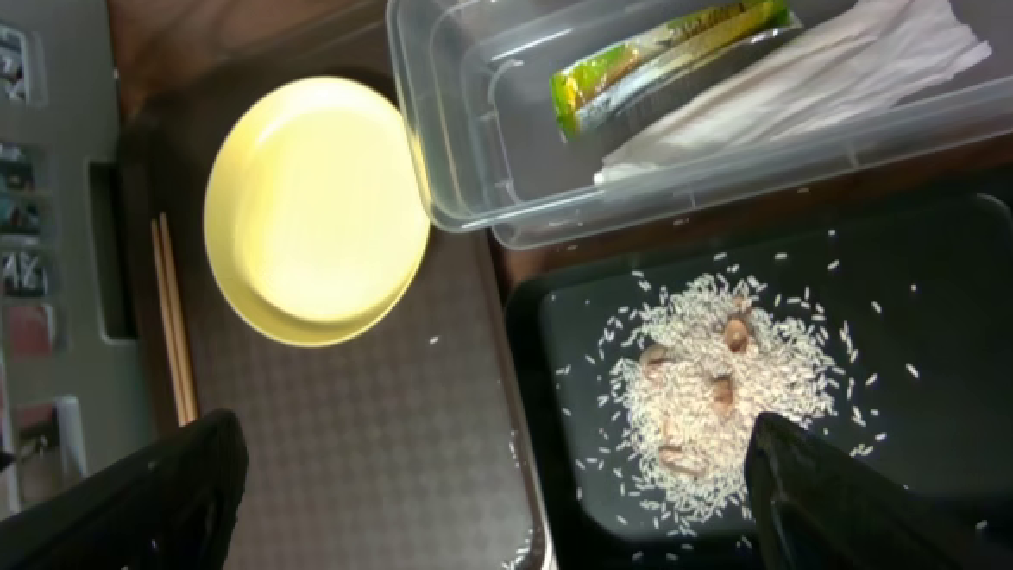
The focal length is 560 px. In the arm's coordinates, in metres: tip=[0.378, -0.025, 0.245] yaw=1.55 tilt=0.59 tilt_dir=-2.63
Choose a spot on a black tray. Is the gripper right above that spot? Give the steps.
Black tray: at (948, 239)
Where the gripper would land: (627, 344)
Gap right in the picture ≈ 0.161 m
Gap up in the picture ≈ 0.057 m
Picture right, in the arm's axes = (cos(yaw), sin(yaw)) = (cos(1.55), sin(1.55)) = (0.021, 1.000)
Picture up, in the arm's axes = (-sin(yaw), cos(yaw)) = (-1.000, 0.021)
Move = gap right × picture right + gap up × picture up = 0.161 × (0.021, 1.000) + 0.057 × (-1.000, 0.021) = (-0.054, 0.162) m
Target = tip + move = (0.378, -0.025) + (-0.054, 0.162) = (0.324, 0.137) m
Length of the move = √((-0.054)² + 0.162²) = 0.171 m
Lined up (within 0.02 m)? 0.171 ≥ 0.02, so no
